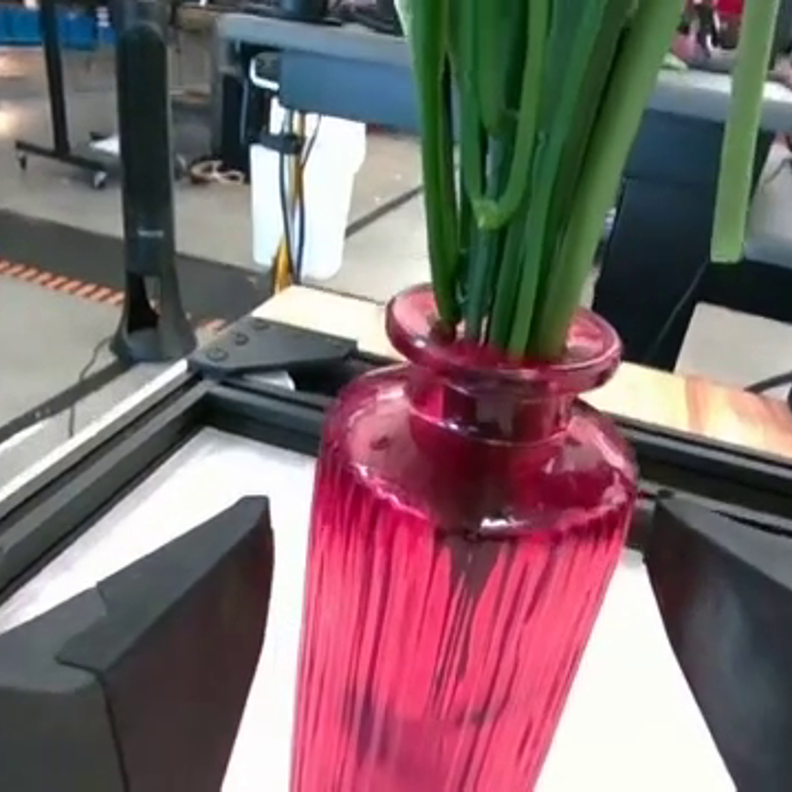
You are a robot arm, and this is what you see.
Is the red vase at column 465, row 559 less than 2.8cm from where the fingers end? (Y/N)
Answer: Y
